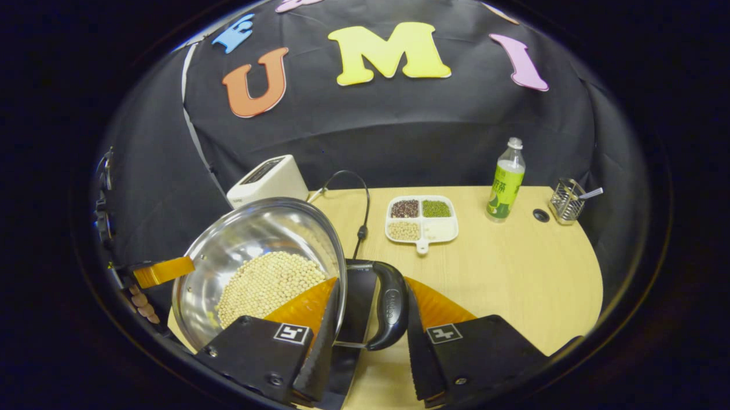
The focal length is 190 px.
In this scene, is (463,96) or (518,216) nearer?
(518,216)

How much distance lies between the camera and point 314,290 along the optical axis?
0.117 meters

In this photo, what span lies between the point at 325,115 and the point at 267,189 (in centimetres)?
36.1

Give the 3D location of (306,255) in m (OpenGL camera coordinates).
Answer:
(-0.073, -0.072, -0.216)

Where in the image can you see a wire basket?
[566,200]

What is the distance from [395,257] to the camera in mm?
351

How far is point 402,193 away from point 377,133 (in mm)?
247

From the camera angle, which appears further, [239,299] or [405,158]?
[405,158]

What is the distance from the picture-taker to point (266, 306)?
16.8cm

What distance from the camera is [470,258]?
0.303 m

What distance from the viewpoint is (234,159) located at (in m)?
0.660

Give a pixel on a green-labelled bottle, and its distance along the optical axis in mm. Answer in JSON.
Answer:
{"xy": [505, 180], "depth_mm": 297}

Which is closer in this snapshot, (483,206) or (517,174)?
(517,174)

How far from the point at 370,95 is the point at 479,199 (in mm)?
485

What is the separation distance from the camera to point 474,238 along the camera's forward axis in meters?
0.338

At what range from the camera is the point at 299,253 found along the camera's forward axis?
22.2 cm

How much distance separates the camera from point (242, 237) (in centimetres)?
22.7

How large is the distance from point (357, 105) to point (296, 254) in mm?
539

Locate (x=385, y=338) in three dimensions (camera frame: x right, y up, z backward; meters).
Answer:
(0.012, -0.090, -0.084)
